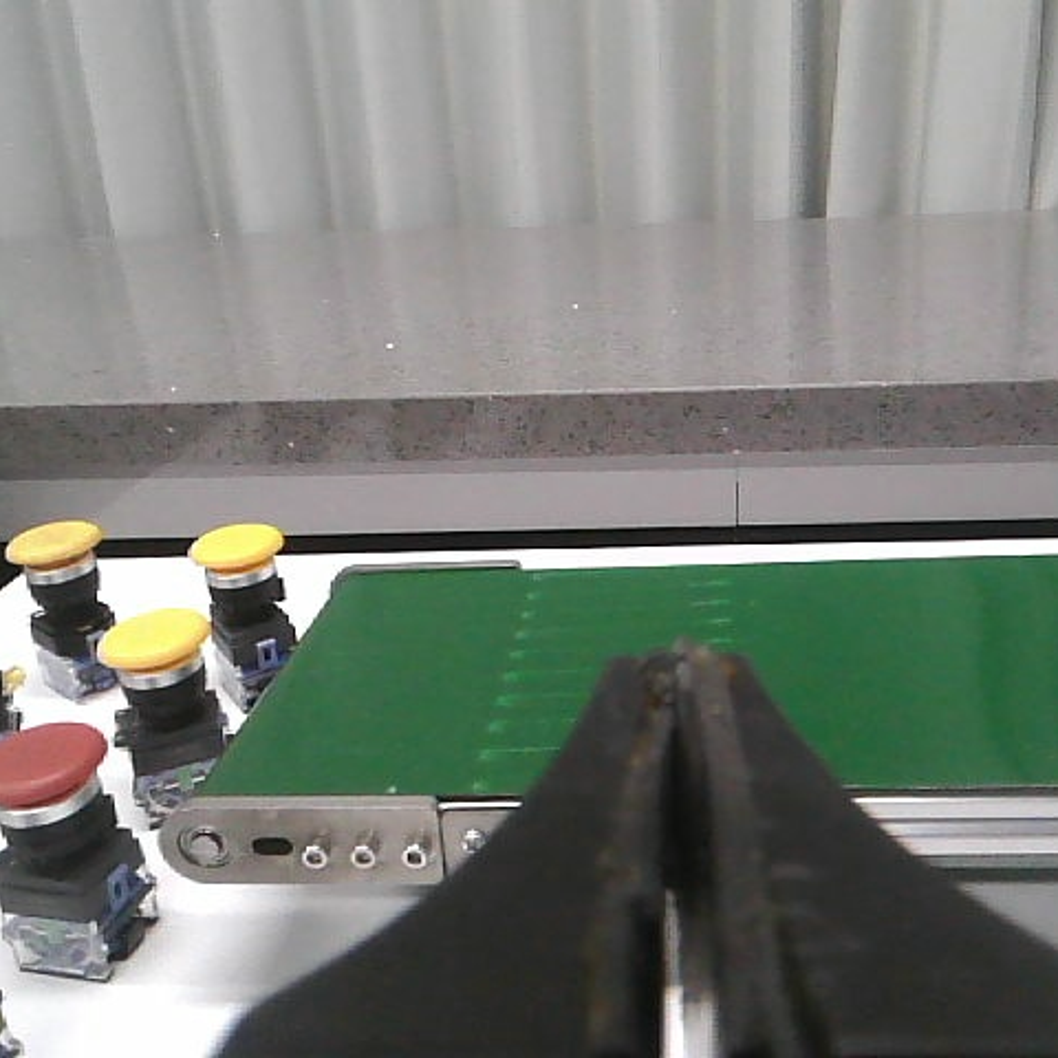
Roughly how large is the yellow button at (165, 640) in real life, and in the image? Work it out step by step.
Real size ≈ 3.5 cm
Endpoints: (102, 640), (203, 640)
Size in the image = 203 − 102 = 101 px
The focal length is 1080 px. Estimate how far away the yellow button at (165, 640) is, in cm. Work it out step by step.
Distance = focal length × real size / size in the image = 1080 × 3.5 / 101 = 37.4 cm
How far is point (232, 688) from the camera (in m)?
0.487
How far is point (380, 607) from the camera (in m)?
0.429
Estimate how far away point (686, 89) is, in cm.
108.4
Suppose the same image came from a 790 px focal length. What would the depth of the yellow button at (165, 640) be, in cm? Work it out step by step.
Distance = focal length × real size / size in the image = 790 × 3.5 / 101 = 27.4 cm
